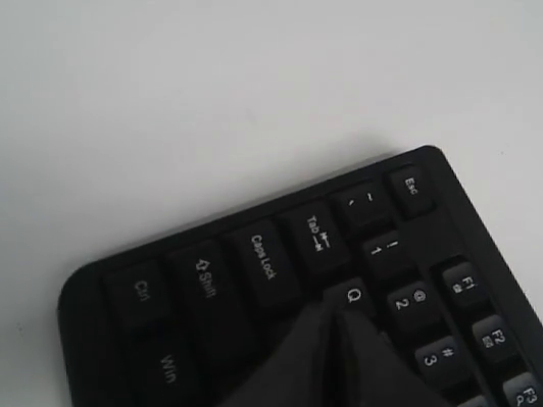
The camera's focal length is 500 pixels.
Input: whats the distance to the keyboard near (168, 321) from the gripper fingers
[A] 3.1cm [B] 5.7cm [C] 1.6cm
Output: B
